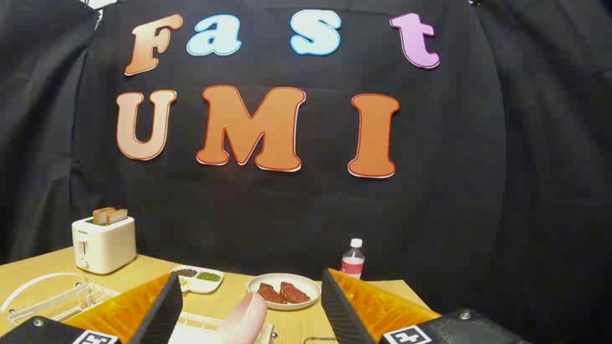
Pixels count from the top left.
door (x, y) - no door visible
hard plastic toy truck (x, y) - not visible
small bottle pixel - x=353, y=259
camera depth of point x=152, y=220 - 85.4 cm
